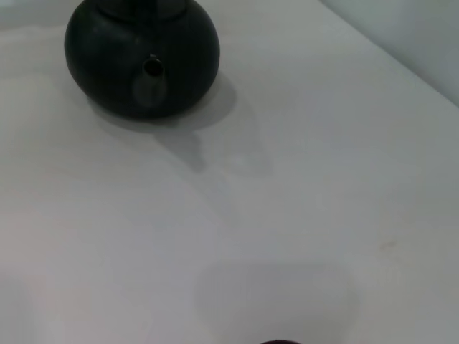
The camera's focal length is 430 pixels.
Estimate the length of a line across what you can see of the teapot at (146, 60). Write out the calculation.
Physical size ≈ 12.6 cm
Opposite edges: (67, 60), (219, 60)
Apparent size = 219 - 67 = 152 px
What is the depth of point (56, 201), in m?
0.316
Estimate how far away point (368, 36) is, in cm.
53.6
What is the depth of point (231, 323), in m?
0.260
